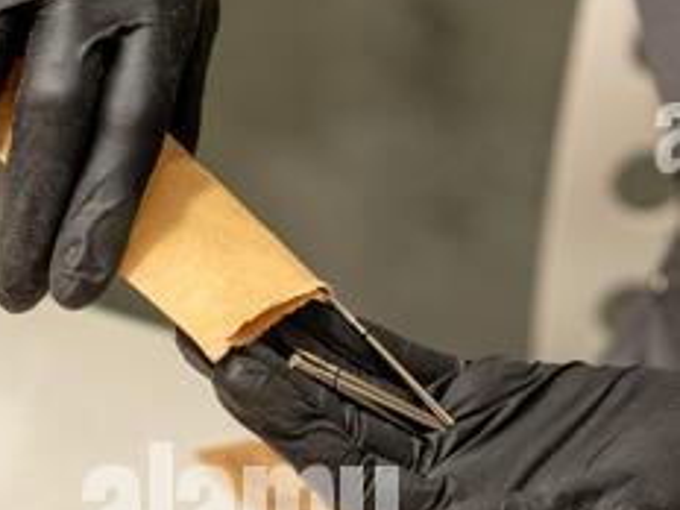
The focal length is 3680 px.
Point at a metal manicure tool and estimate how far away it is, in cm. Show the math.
Location: (373, 391)
Edge pixels: (297, 353), (452, 426)
Size in the image = sqrt((452 - 297)**2 + (426 - 353)**2) = 171 px
True size ~ 6.2 cm
Depth = focal length * true size / size in the image = 3680 * 6.2 / 171 = 133.4 cm
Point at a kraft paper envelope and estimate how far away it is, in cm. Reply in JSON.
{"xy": [191, 247], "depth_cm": 130.7}
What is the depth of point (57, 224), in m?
1.341
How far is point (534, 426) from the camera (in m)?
1.355
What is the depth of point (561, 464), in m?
1.344
